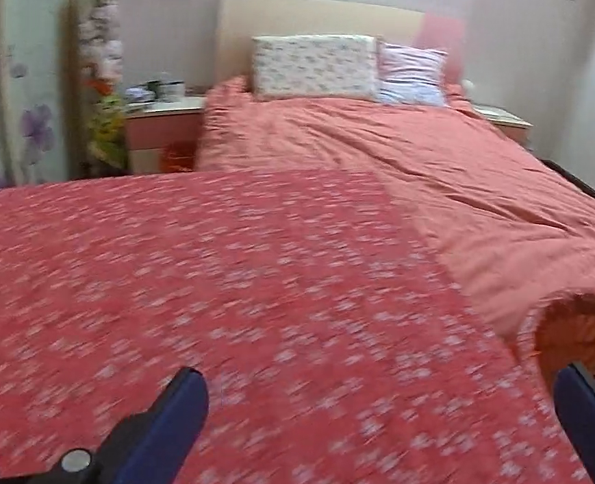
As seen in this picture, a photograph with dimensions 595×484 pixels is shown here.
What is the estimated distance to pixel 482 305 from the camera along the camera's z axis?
758 millimetres

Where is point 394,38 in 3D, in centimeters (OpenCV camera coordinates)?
(51.7, -118.8, 220.5)

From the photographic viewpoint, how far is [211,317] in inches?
14.04

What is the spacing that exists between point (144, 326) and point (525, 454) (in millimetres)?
317

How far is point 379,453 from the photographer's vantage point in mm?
246

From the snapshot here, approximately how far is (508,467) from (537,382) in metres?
0.10

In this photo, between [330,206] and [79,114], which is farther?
[79,114]

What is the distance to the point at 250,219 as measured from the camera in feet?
1.65

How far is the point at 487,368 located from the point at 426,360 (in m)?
0.05

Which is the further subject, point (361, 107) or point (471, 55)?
point (471, 55)

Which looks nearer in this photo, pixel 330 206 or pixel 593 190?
pixel 330 206

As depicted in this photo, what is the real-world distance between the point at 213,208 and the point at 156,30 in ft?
6.70

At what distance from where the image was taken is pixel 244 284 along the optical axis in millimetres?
398

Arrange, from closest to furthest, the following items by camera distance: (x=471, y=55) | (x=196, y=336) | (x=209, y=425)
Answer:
(x=209, y=425) → (x=196, y=336) → (x=471, y=55)

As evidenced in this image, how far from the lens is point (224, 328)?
34.6cm

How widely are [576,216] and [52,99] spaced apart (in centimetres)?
241.1

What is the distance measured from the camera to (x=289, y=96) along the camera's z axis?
6.724 feet

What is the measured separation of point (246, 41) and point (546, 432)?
2270 millimetres

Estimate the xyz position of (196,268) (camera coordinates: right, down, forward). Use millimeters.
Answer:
(-103, 25, 416)

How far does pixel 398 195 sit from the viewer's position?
3.860ft

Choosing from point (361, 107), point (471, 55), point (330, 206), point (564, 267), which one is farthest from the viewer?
point (471, 55)

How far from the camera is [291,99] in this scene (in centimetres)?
205.6

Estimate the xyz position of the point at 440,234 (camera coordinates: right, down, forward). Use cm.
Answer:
(35.4, -1.9, 100.4)
